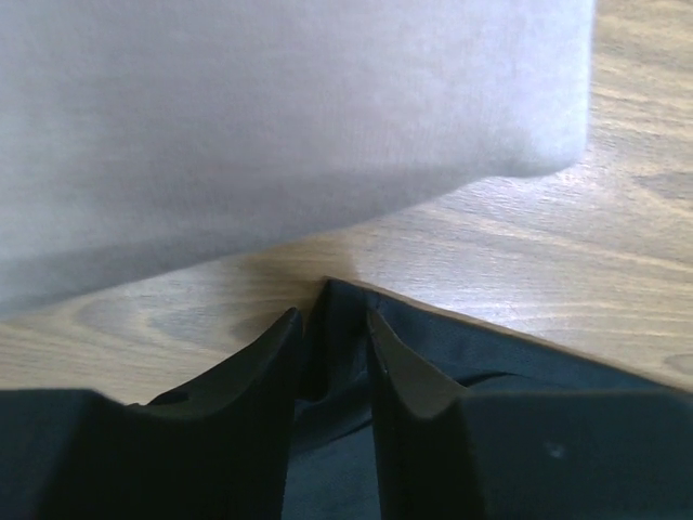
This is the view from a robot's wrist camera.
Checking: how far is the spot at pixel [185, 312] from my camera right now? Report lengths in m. 0.147 meters
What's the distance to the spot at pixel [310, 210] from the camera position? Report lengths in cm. 14.1 centimeters
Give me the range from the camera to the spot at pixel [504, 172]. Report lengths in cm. 14.7 centimeters
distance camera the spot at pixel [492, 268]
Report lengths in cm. 15.9 centimeters
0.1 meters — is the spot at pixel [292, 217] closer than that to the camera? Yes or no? no
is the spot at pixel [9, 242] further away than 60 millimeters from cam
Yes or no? yes
